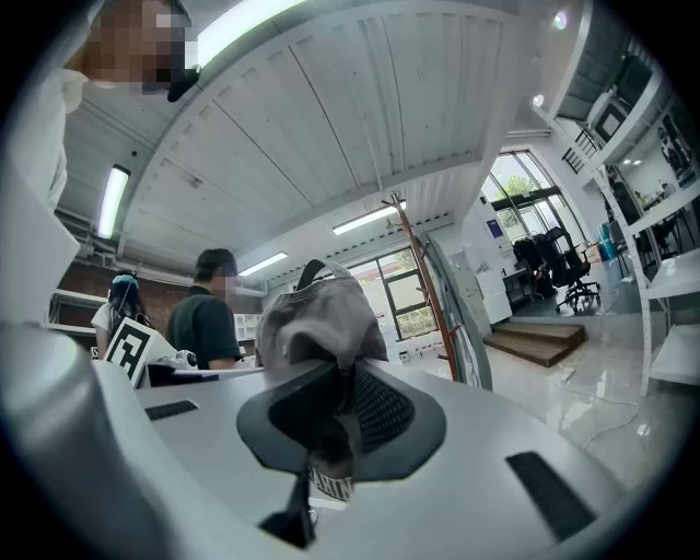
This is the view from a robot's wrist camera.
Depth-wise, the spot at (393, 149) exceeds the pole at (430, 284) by 90 cm.
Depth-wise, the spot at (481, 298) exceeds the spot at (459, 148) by 108 cm.
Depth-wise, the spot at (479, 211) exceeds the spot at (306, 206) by 102 cm.
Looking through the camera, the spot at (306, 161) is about 163 cm away.
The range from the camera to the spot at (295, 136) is 130 cm.
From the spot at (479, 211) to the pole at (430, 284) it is 415 cm.
